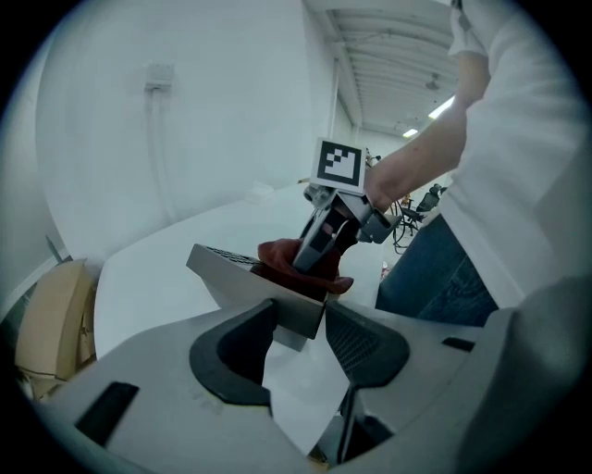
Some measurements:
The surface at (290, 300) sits 9.9 cm from the camera.
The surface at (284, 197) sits 64.3 cm from the camera.
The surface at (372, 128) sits 412.0 cm from the camera.
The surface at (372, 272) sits 27.6 cm from the camera.
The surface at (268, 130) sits 68.8 cm from the camera.
